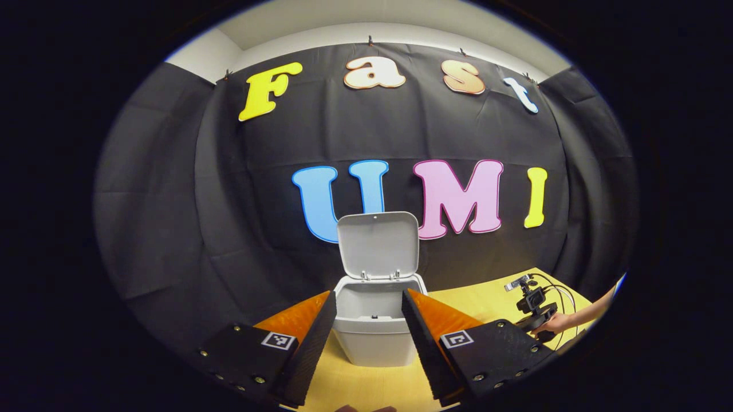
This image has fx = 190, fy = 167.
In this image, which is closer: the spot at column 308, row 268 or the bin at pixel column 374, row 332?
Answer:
bin at pixel column 374, row 332
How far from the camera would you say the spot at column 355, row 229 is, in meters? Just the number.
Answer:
0.431
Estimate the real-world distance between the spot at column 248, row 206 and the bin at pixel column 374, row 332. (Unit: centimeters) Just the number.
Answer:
67.3
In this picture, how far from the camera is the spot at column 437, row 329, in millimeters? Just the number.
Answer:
77
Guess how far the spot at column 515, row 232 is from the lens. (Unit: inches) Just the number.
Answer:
22.9
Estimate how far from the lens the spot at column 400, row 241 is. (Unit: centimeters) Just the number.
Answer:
43.3
